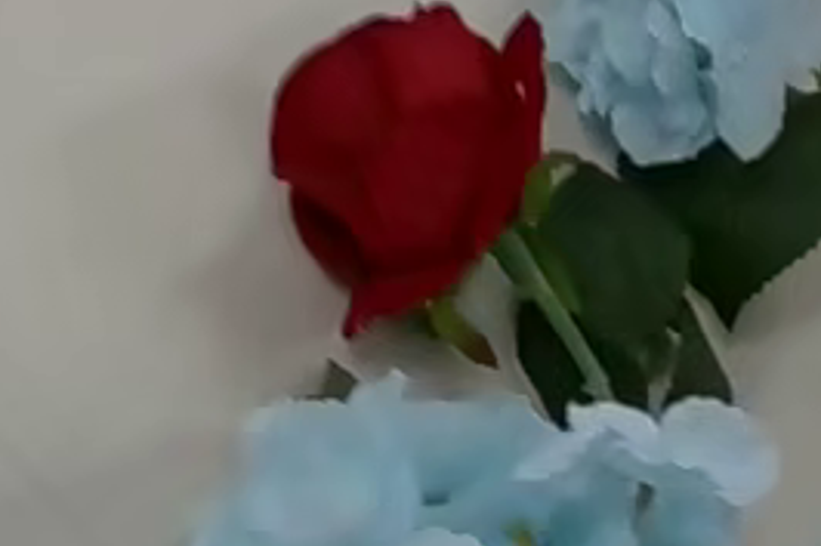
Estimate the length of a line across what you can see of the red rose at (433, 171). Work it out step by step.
Actual size ≈ 6.7 cm
Edges: (273, 171), (535, 171)
Size in pixels = 535 - 273 = 262 px
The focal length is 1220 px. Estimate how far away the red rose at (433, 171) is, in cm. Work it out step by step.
Distance = focal length · actual size / size in pixels = 1220 · 6.7 / 262 = 31.2 cm
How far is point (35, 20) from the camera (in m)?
0.324
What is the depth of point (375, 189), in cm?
28.8
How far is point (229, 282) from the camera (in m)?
0.314
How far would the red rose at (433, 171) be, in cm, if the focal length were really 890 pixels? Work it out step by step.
Distance = focal length · actual size / size in pixels = 890 · 6.7 / 262 = 22.8 cm
